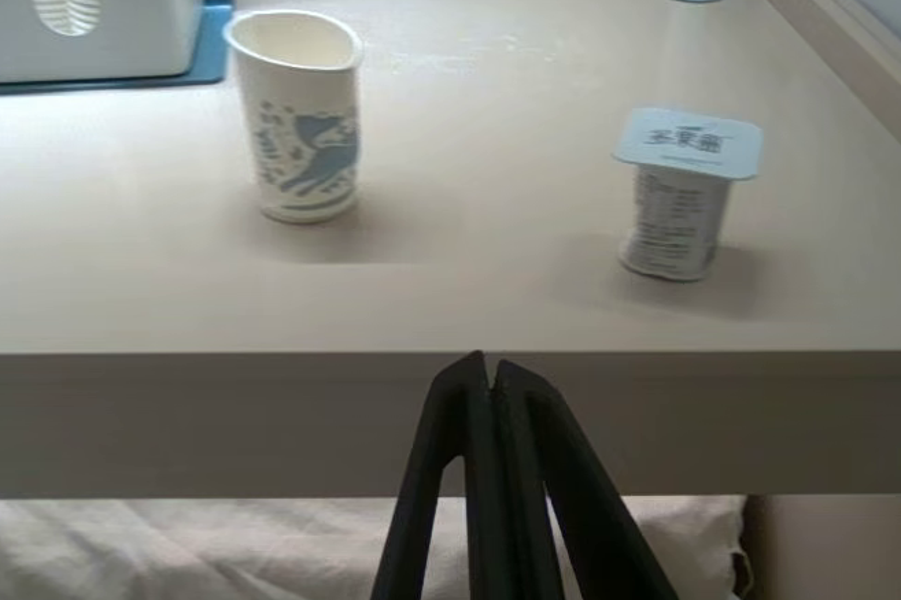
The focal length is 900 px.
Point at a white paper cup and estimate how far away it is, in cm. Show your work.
Pixel: (302, 115)
Opposite edges: (287, 8), (329, 219)
Apparent span = √((329 − 287)² + (219 − 8)²) = 215 px
Physical span ≈ 10.8 cm
Depth = focal length × physical span / apparent span = 900 × 10.8 / 215 = 45.2 cm
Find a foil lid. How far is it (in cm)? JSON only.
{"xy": [691, 141], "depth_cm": 40.3}
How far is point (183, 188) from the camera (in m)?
0.497
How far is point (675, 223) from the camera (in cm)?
40.8
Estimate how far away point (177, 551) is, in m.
0.716
